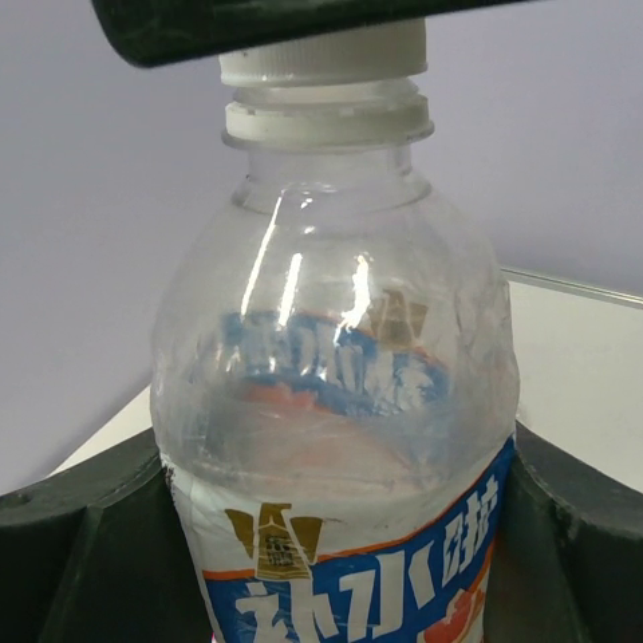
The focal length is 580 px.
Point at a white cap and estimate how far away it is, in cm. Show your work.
Pixel: (365, 54)
Endpoints: (221, 77), (425, 46)
Span in pixels = sqrt((425 - 221)^2 + (77 - 46)^2) = 206 px
True span: about 2.9 cm
Distance = focal length * true span / span in pixels = 580 * 2.9 / 206 = 8.2 cm
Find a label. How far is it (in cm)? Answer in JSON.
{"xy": [330, 569], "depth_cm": 8.6}
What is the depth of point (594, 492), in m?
0.08
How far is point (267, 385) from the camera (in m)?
0.08
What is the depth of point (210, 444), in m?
0.08
